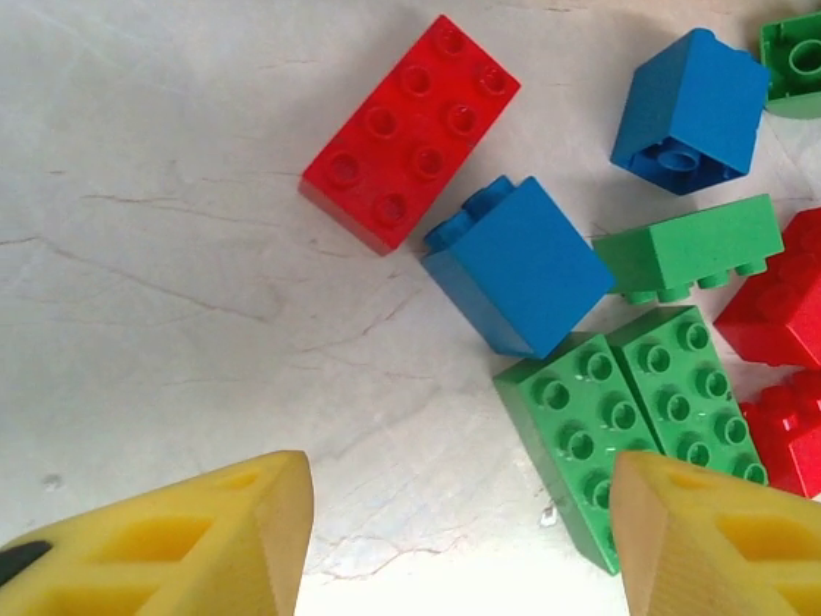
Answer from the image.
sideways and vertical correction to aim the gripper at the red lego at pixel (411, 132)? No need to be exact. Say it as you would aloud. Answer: left one centimetre and up four centimetres
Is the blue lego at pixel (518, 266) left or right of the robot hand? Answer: right
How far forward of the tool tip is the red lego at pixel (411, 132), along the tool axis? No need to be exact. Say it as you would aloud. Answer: nine centimetres
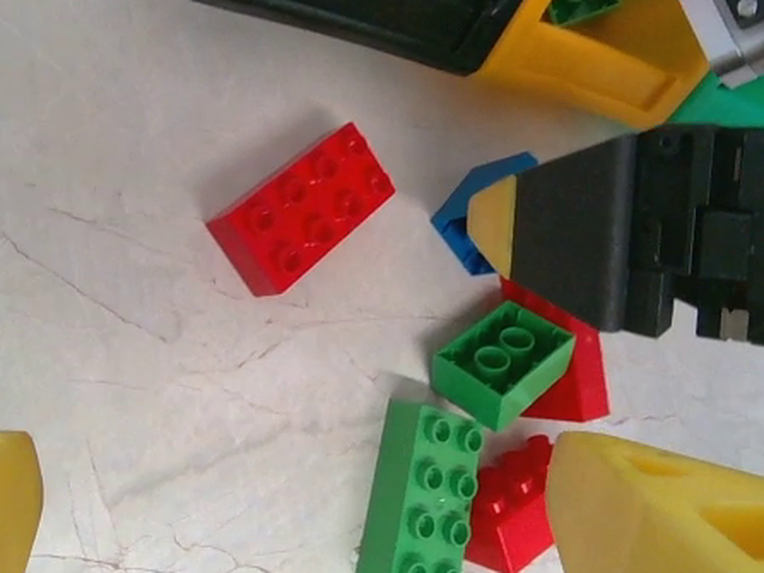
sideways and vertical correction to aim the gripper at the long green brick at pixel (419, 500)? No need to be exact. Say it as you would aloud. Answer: right four centimetres and down twelve centimetres
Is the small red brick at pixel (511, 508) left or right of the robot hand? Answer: right
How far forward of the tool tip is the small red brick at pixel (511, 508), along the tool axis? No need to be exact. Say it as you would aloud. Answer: ten centimetres
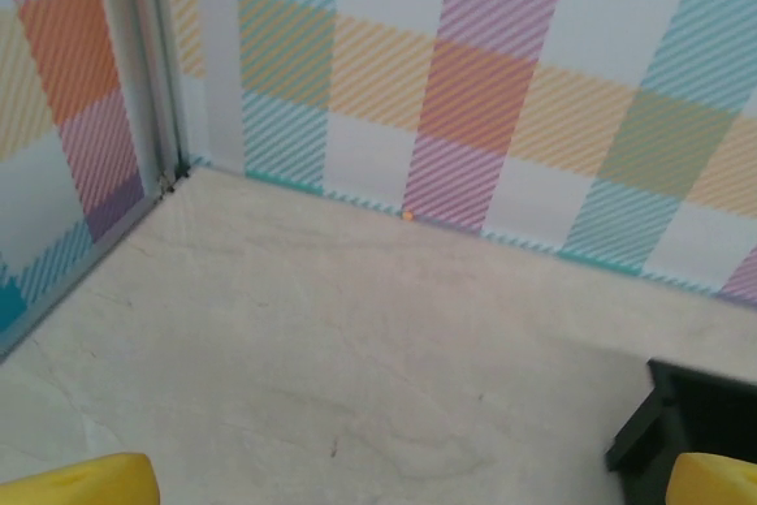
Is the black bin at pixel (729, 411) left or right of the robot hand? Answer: right
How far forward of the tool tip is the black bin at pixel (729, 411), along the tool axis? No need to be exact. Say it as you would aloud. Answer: nineteen centimetres
